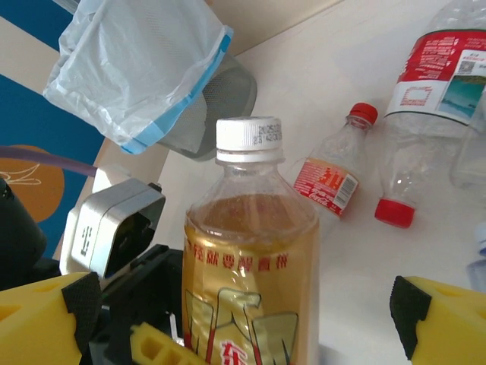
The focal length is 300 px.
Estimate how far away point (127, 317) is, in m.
0.156
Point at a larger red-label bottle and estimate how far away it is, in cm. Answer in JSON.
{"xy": [437, 75], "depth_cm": 27.1}
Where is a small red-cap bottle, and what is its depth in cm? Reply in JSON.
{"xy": [334, 171], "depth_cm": 30.3}
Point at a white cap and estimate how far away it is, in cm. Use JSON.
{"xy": [248, 137], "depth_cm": 12.7}
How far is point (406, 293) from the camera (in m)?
0.086
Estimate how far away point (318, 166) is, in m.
0.314
